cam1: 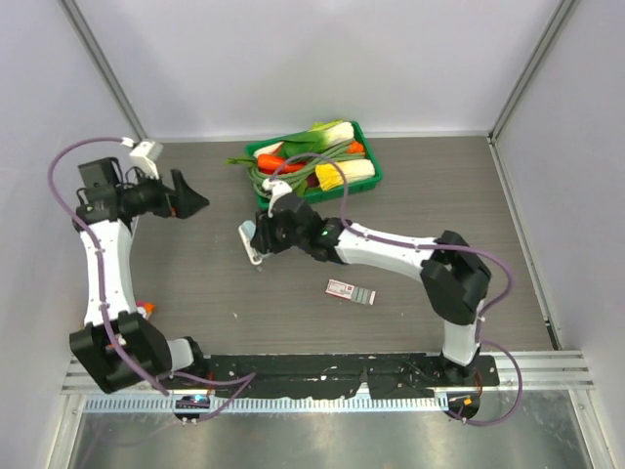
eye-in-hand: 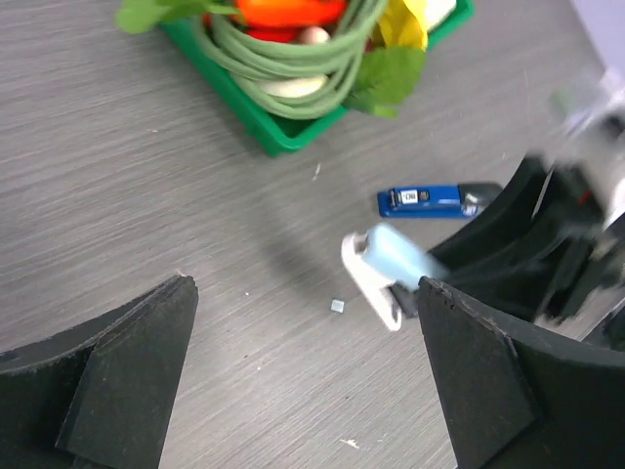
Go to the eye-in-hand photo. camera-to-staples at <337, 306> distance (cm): 41.6
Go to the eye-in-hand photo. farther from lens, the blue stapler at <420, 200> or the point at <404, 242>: blue stapler at <420, 200>
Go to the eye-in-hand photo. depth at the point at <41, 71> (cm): 35.3
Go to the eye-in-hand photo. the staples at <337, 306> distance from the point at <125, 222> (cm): 22.8
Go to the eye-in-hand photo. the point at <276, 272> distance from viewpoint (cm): 39.8
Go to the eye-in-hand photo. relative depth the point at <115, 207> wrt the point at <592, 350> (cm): 27.8
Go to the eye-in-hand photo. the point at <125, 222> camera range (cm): 35.4
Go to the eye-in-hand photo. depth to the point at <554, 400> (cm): 6.6
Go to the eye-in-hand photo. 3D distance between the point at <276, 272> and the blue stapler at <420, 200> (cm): 18.4
